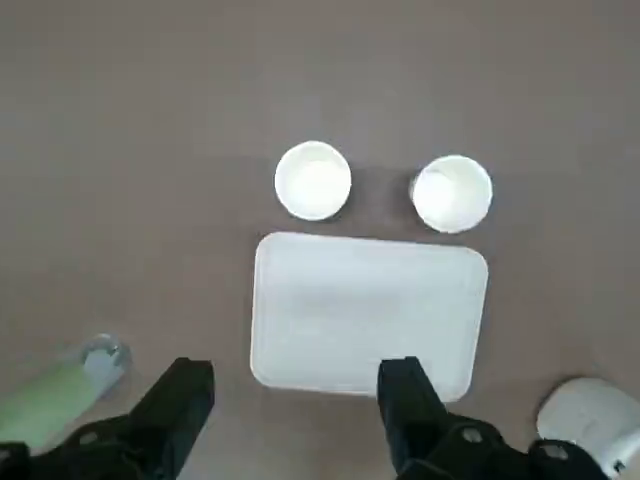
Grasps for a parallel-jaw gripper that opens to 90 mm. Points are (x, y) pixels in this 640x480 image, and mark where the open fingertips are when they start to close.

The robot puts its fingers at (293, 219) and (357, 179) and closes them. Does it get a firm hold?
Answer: Yes

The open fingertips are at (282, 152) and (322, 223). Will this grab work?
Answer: Yes

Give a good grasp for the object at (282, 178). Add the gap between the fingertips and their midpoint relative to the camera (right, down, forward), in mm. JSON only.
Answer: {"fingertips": [[311, 139], [317, 221]], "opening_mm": 90, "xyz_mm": [-9, -70, 429]}

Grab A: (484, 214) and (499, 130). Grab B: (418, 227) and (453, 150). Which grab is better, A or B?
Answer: B

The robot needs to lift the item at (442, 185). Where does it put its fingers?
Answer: [[439, 234], [453, 151]]

